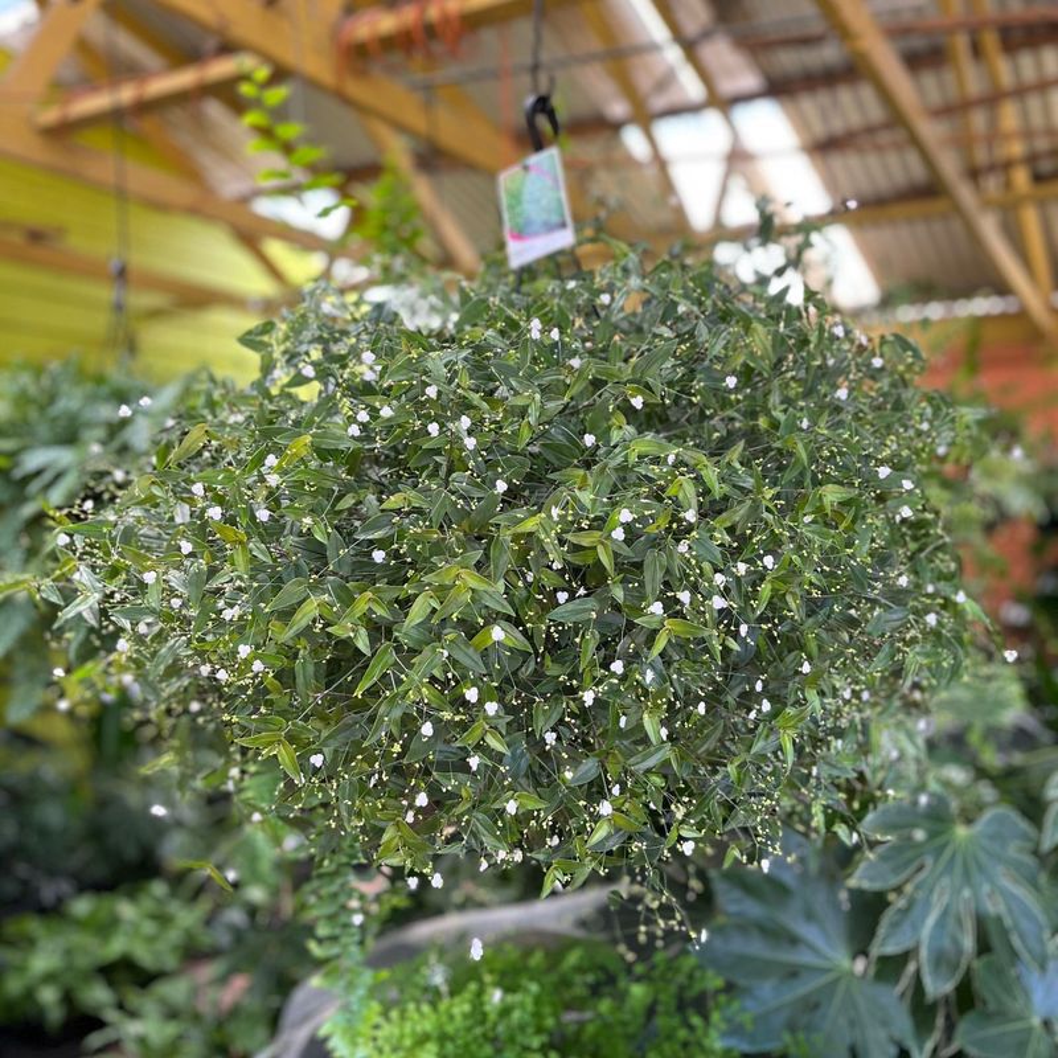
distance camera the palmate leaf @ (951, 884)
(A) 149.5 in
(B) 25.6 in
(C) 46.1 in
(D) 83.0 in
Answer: D
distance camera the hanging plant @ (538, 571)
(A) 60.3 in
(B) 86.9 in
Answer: A
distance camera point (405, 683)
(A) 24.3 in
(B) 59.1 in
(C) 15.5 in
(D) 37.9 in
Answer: B
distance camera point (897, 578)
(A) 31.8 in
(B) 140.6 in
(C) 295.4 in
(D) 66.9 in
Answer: D
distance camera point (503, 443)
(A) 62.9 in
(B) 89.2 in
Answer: A
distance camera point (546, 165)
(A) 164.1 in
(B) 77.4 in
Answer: B
